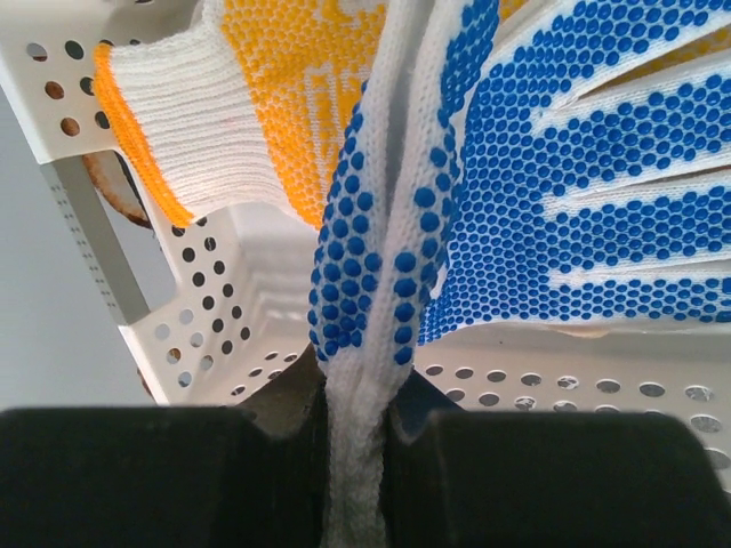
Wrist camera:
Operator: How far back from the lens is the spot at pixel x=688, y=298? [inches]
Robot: 6.5 inches.
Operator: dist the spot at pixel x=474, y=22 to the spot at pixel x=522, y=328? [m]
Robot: 0.147 meters.
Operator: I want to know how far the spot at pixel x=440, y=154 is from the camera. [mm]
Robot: 86 millimeters.
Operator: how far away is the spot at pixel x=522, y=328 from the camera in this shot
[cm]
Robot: 20.8 centimeters.
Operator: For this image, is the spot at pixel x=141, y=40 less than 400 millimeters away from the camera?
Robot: Yes.
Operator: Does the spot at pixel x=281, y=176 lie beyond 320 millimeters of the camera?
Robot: No.
